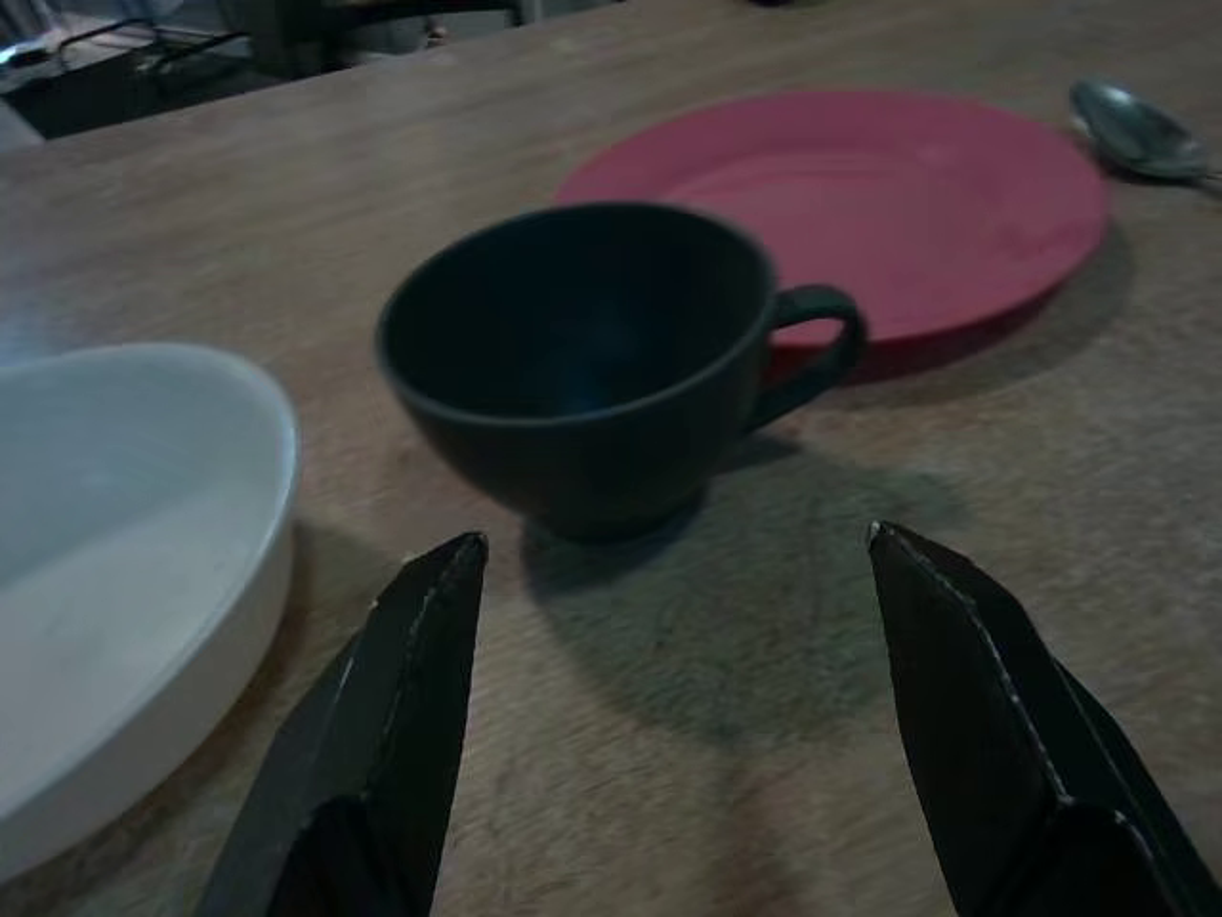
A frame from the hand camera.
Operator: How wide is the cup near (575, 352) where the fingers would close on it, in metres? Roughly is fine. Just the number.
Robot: 0.09
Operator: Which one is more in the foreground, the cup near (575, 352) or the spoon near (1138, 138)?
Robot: cup
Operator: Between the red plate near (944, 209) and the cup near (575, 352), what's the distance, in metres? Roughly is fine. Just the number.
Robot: 0.18
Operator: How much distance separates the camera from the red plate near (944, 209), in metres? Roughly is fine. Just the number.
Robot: 0.32
